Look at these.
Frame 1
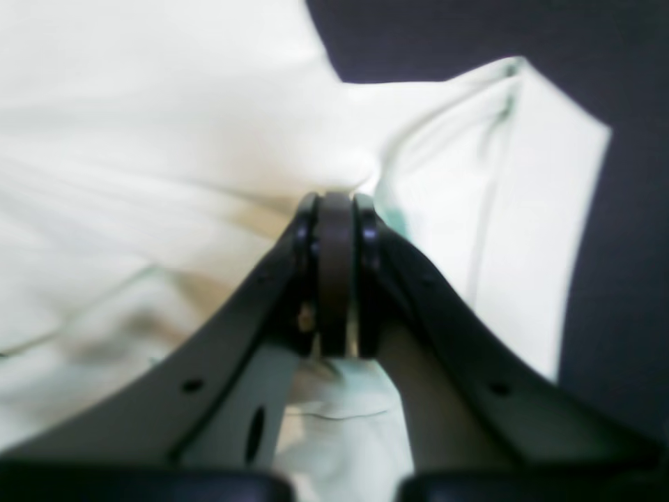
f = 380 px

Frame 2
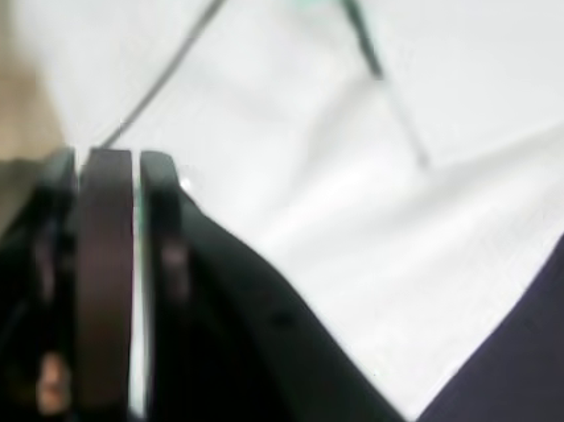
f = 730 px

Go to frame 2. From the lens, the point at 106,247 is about 9.0 cm away.
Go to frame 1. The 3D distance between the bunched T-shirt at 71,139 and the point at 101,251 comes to 4.3 cm.
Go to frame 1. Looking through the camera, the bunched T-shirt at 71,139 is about 14.4 cm away.
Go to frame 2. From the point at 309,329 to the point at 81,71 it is 8.0 cm.
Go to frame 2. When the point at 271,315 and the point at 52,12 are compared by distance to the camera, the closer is the point at 271,315.
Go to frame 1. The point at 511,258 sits 15.0 cm from the camera.
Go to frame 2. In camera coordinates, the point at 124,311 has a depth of 8.8 cm.
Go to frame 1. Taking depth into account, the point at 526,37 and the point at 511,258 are 8.1 cm apart.
